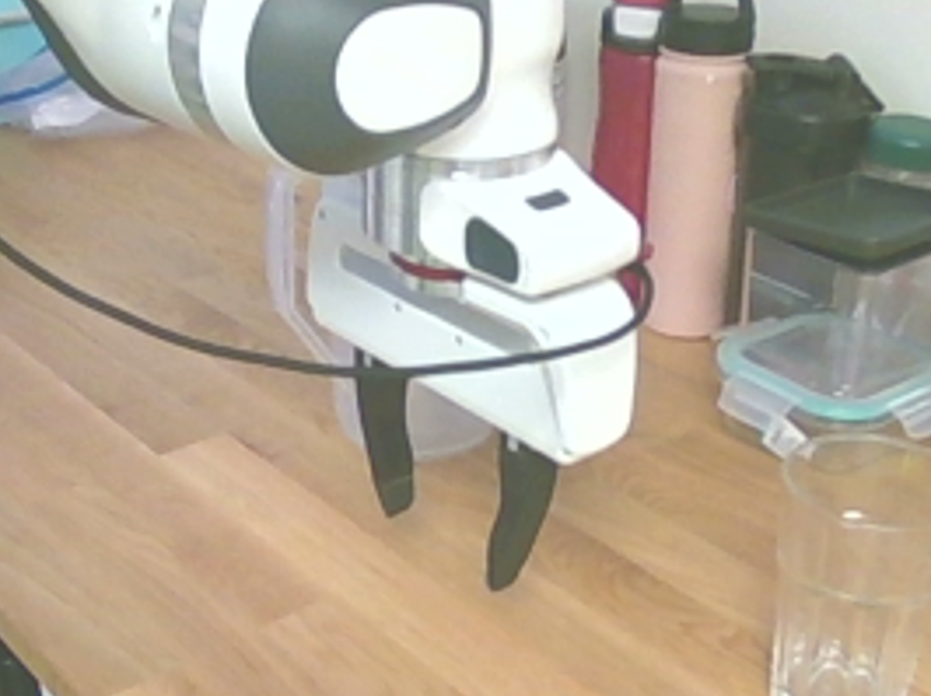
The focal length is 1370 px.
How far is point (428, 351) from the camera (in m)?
0.638
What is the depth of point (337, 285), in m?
0.680
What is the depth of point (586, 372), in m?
0.567
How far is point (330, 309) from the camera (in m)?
0.692
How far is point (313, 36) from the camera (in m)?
0.464
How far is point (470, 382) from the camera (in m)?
0.620
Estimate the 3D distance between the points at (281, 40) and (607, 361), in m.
0.192
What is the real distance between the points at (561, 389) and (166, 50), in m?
0.202
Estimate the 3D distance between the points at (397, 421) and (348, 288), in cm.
7.4
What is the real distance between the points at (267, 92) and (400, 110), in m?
0.051
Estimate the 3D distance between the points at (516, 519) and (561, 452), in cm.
6.9
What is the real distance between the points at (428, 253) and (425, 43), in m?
0.108
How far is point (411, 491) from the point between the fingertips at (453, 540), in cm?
4.1
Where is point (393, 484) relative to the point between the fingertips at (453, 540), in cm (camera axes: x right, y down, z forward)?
-3.1, -2.9, 1.3
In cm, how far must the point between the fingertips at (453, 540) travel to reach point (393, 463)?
5.1
